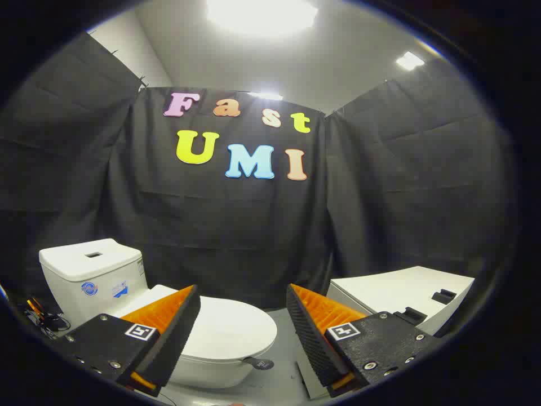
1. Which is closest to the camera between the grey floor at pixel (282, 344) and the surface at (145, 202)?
the grey floor at pixel (282, 344)
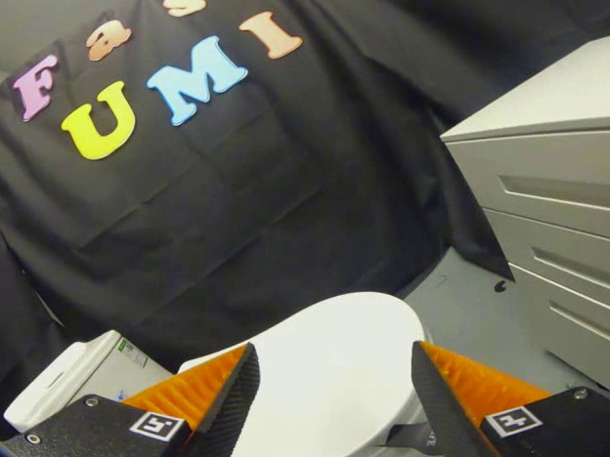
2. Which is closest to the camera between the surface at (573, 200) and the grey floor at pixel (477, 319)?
the surface at (573, 200)
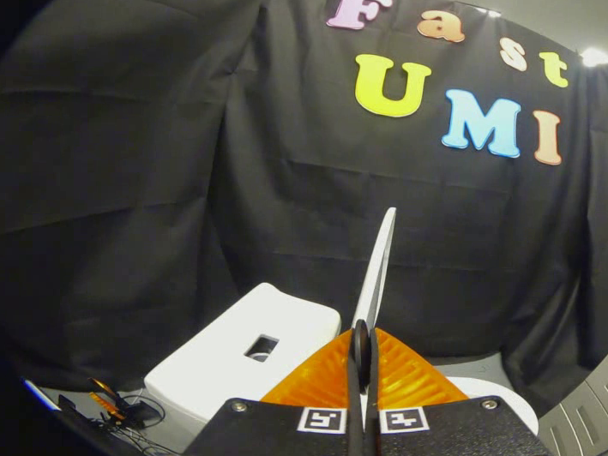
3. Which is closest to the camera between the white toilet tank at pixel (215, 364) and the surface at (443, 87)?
the white toilet tank at pixel (215, 364)
